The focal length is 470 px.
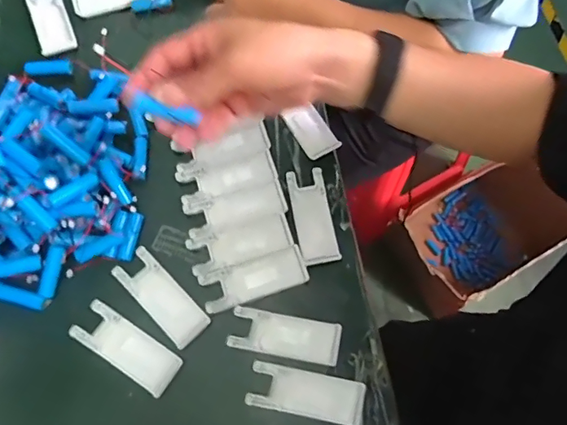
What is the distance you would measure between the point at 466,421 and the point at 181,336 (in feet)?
1.379

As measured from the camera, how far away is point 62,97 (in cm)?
53.0

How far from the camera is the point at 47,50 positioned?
58.8cm

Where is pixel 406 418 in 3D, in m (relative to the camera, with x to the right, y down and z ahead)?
(0.169, 0.285, 0.635)

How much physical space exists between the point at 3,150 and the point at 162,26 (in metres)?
0.256

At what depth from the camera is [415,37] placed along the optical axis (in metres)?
0.499

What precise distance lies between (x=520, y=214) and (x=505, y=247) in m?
0.102

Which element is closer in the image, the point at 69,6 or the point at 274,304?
the point at 274,304

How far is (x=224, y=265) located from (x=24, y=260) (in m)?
0.190

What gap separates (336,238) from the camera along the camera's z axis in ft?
1.605

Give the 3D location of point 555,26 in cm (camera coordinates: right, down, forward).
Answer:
(97.6, -66.9, 162.0)

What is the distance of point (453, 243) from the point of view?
1.314 metres

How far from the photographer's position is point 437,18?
0.476m

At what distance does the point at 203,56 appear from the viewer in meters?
0.357

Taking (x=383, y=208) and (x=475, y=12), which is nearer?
(x=475, y=12)

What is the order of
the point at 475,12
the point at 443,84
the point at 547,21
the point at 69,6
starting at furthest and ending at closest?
the point at 547,21 > the point at 69,6 > the point at 475,12 > the point at 443,84

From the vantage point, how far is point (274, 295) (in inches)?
18.53

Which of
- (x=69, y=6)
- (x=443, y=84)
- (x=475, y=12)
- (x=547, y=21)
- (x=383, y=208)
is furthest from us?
(x=547, y=21)

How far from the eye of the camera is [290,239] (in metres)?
0.488

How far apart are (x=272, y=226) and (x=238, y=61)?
198mm

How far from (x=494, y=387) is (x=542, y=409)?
6.5cm

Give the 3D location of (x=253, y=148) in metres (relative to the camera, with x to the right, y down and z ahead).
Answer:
(-0.033, -0.071, 0.526)

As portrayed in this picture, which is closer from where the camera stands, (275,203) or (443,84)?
(443,84)
